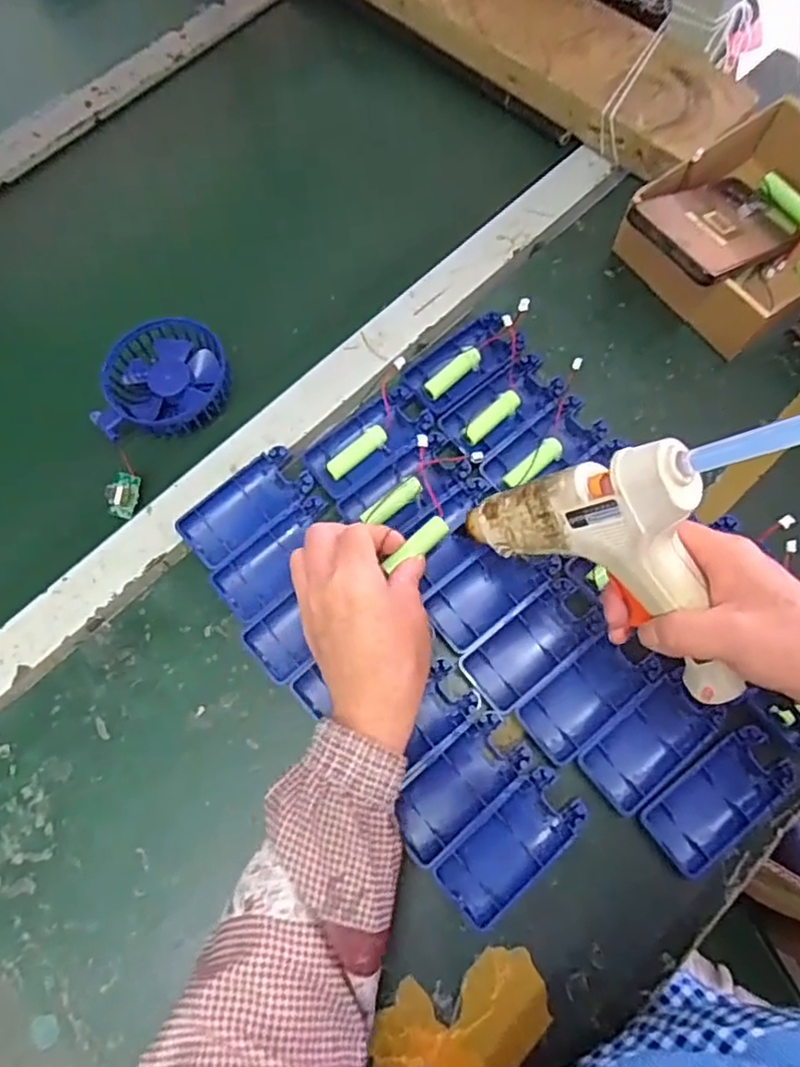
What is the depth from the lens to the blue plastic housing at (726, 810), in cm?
39.5
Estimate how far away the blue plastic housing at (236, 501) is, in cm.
45.4
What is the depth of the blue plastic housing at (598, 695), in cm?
41.3
